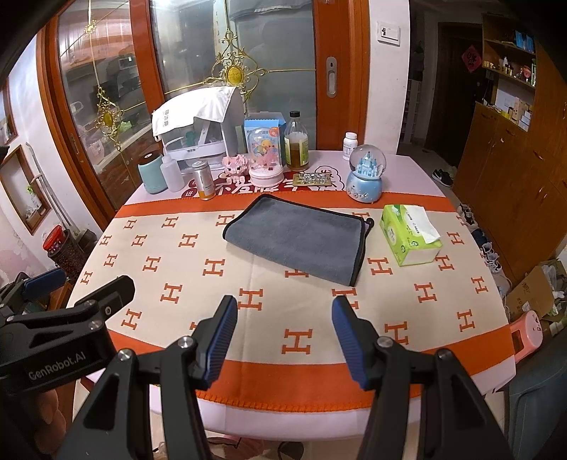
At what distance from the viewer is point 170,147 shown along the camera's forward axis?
2.131 ft

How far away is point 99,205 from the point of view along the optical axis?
41.40 inches

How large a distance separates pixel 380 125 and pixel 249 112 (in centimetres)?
51.8

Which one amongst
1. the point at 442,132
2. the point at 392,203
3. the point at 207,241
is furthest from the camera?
the point at 442,132

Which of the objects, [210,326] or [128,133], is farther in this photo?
[128,133]

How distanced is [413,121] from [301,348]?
11.518 feet

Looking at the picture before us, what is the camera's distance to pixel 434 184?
2.034ft

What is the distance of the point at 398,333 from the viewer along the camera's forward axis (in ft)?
1.040

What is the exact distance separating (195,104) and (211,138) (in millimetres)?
136

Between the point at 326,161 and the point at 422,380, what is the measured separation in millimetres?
758

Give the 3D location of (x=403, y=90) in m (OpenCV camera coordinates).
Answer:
(0.451, -0.581, 0.578)

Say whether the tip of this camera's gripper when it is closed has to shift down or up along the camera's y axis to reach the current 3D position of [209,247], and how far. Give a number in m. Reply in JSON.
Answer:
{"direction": "up", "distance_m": 0.027}

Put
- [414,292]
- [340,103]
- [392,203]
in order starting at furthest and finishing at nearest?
[340,103] → [392,203] → [414,292]

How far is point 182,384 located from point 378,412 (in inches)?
2.69

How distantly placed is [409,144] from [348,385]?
3495 millimetres

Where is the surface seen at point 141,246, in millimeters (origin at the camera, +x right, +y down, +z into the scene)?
(-387, 9, 498)

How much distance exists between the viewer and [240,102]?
0.656m

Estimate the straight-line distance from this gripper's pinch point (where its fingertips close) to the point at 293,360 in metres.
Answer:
0.234

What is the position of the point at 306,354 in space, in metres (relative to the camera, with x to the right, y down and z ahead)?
(0.035, 0.178, 0.314)

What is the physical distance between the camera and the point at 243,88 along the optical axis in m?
0.647

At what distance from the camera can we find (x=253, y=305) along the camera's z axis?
0.380m

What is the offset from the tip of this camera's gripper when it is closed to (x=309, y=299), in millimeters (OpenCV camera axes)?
(45, 66, 251)

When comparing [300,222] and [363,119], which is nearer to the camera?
[300,222]

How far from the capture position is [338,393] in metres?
0.265

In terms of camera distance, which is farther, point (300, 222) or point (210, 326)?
point (300, 222)

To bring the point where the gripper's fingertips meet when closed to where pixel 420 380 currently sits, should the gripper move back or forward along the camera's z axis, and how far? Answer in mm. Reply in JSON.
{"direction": "back", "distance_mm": 62}

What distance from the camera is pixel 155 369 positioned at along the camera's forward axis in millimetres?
68
